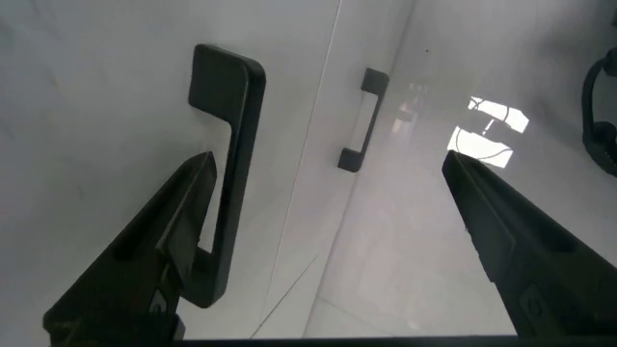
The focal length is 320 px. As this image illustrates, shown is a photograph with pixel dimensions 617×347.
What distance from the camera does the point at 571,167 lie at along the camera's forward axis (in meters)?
0.42

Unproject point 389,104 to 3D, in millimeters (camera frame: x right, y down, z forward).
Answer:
(134, -117, 506)

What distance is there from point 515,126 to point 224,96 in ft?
1.50

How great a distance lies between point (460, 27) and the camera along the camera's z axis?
0.44m

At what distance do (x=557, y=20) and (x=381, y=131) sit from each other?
0.866 ft

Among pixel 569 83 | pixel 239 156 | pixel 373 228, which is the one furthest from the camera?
pixel 373 228

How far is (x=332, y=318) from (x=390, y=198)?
0.30 meters

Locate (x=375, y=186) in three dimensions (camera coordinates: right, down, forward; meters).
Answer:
(0.120, 0.017, 0.548)

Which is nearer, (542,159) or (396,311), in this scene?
(542,159)

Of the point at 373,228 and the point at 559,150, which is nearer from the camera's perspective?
the point at 559,150

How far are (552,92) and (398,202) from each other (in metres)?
0.26

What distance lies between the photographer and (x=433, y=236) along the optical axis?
52.4 cm

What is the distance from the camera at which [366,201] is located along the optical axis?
0.56m

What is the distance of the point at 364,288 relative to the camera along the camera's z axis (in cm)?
60.6

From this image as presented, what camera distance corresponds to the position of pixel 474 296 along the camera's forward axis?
51.4 centimetres

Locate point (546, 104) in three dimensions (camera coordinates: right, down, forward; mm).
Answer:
(321, -97, 415)

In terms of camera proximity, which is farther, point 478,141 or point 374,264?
point 374,264

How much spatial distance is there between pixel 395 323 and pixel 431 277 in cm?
12.7

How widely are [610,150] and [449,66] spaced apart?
22.9 centimetres

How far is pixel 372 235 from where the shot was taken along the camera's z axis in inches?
22.55

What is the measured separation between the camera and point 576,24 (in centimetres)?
38.4

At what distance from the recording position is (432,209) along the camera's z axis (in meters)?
0.51

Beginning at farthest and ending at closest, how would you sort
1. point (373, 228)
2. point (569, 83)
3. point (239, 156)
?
point (373, 228), point (569, 83), point (239, 156)
